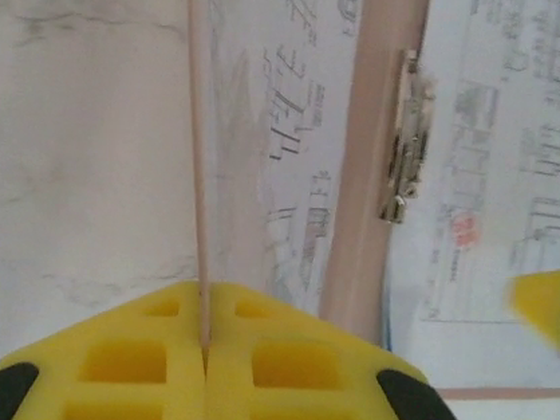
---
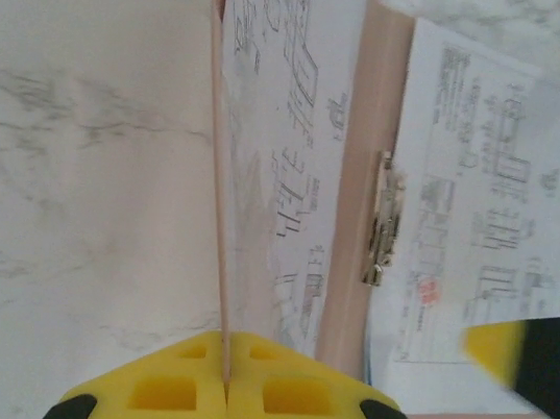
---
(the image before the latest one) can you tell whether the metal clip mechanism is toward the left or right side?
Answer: right
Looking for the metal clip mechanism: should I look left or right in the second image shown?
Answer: right
